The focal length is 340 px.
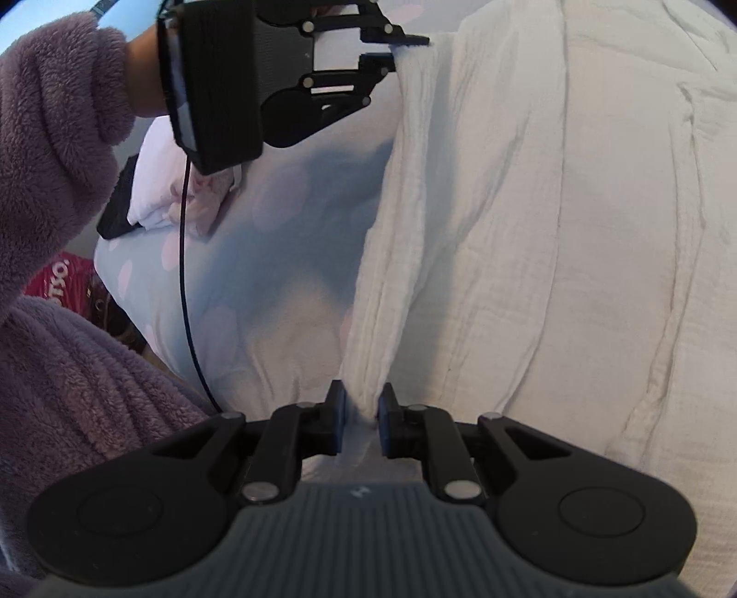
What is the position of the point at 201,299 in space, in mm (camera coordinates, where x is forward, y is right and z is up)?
(334, -169, 11)

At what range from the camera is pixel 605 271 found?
0.16 meters

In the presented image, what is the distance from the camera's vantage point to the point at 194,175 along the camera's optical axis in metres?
0.31

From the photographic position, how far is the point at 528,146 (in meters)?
0.20

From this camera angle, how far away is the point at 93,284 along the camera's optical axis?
1.09m

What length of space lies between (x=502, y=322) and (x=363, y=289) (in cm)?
8.6

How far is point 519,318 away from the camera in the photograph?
6.93 inches

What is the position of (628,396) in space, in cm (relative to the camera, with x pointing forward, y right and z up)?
(13.7, 13.8, -4.5)

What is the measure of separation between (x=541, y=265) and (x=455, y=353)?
7.2cm

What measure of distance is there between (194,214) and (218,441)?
328mm

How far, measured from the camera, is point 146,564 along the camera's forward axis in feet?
0.11

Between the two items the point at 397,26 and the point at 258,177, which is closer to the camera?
the point at 397,26

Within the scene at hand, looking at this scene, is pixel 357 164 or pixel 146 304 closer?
pixel 357 164

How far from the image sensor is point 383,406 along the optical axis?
0.359 ft

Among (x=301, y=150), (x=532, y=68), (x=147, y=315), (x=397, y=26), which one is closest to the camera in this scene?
(x=397, y=26)

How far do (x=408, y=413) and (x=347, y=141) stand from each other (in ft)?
0.87

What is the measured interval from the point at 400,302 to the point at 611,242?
13.7 cm

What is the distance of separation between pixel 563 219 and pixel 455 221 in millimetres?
71

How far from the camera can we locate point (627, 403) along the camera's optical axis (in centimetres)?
13.6

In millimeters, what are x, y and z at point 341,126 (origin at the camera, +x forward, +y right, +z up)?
(299, -22, 176)

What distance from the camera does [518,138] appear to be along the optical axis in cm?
20.8

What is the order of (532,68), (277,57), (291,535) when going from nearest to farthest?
(291,535) < (277,57) < (532,68)
